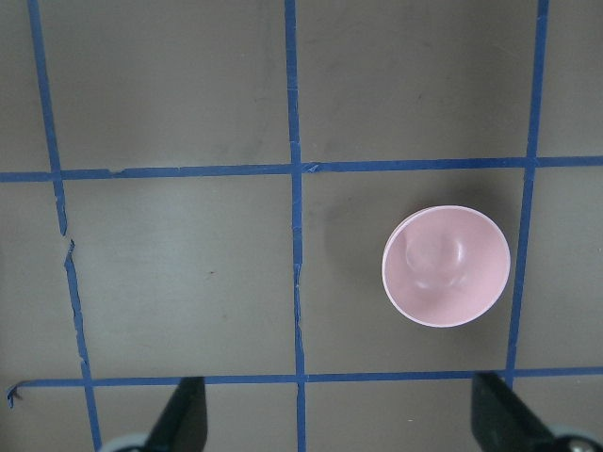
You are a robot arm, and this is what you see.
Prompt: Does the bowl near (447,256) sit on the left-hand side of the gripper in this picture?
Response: No.

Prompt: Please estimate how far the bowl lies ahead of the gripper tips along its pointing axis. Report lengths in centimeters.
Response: ~29.9 centimeters.

